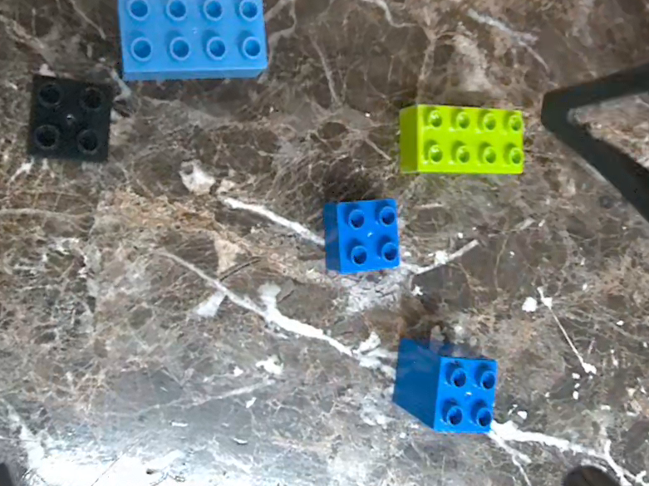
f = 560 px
- Can you tell whether the blue square brick seen at column 363, row 225 is broader than 2 inches?
= No
- Distance of the blue square brick seen at column 363, row 225 from the lens (inches)? Number only.
= 10.4
